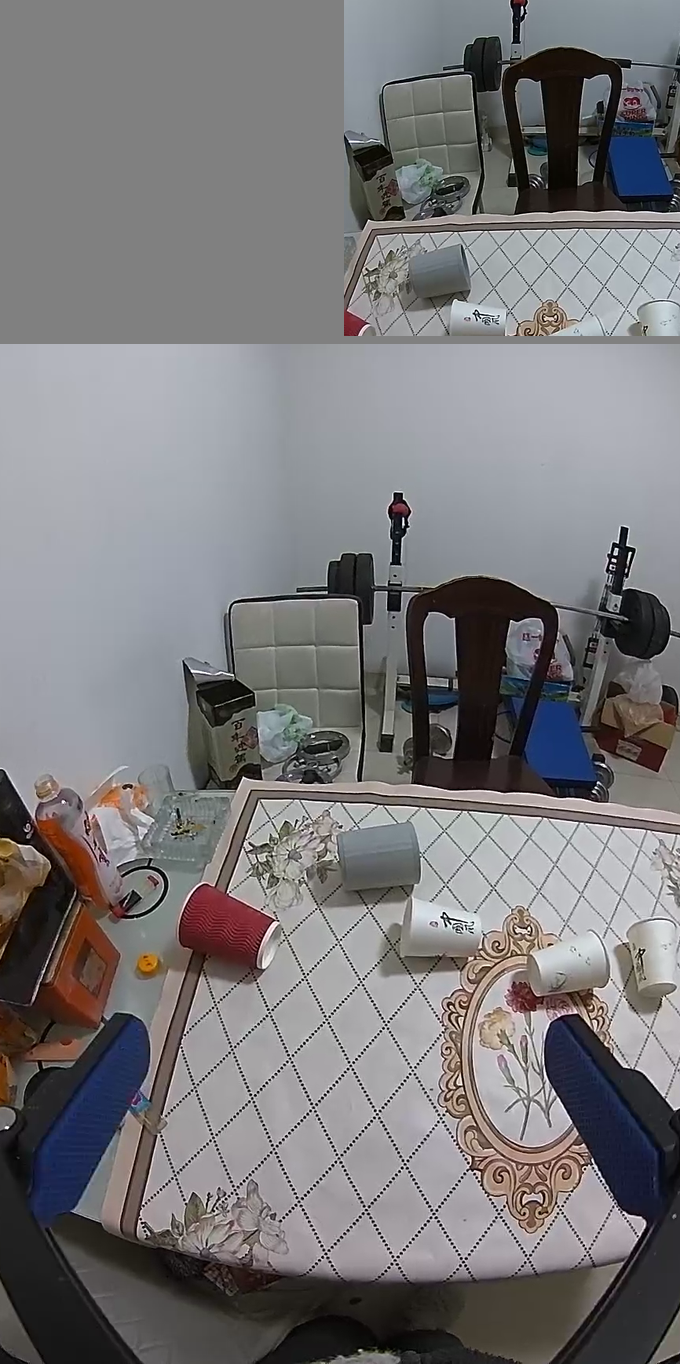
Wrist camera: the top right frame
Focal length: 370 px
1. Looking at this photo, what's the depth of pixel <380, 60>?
~1.50 meters
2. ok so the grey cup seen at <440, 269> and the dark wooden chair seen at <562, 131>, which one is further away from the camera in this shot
the dark wooden chair
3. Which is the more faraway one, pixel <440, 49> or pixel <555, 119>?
pixel <440, 49>
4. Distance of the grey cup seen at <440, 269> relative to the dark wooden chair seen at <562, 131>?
~0.87 meters
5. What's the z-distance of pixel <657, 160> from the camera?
~1.91 meters
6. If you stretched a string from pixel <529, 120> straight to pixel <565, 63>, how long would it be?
~1.35 meters
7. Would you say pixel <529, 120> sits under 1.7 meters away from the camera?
no
